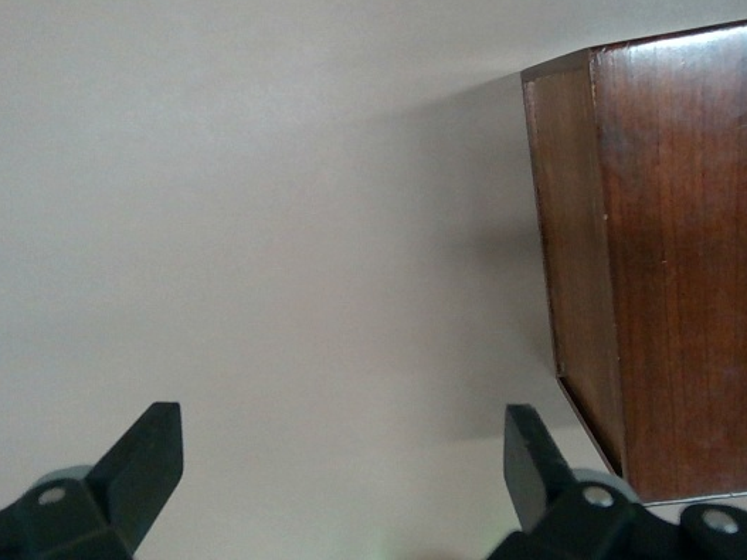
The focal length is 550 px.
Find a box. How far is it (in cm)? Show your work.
Location: (700, 262)
Opposite edges: (672, 34), (725, 492)
Size in pixels = sqrt((725 - 672)^2 + (492 - 34)^2) = 461 px
Real size ≈ 34.0 cm
Depth = focal length * real size / size in pixels = 550 * 34.0 / 461 = 40.6 cm
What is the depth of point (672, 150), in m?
0.37
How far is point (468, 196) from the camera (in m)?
0.59
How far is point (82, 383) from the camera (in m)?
0.66
